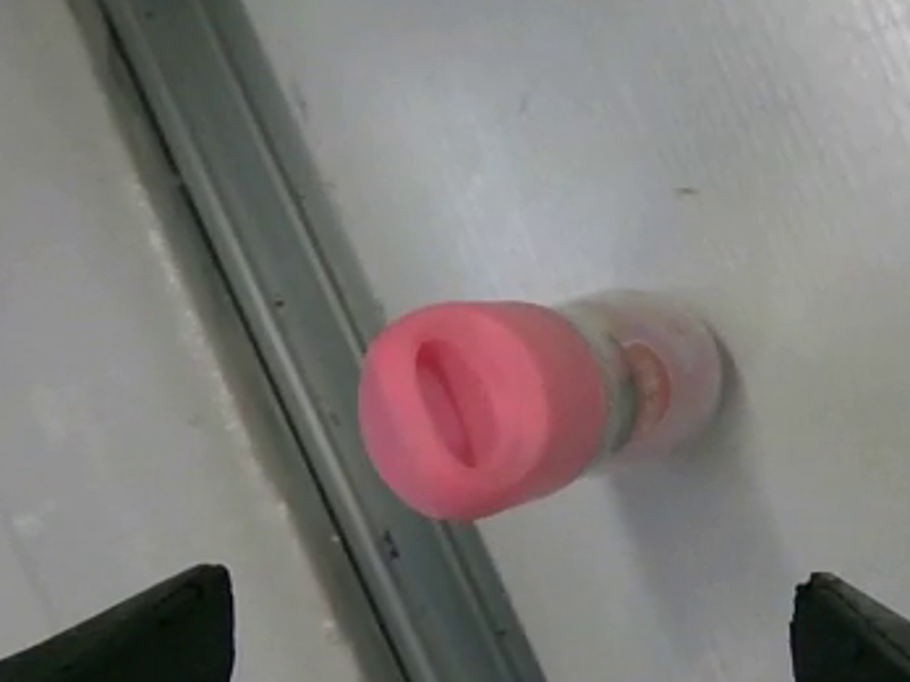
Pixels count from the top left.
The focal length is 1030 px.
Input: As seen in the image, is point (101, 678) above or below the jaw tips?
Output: Below
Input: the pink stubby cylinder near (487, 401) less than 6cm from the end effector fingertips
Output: Yes
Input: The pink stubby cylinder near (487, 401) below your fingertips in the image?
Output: No
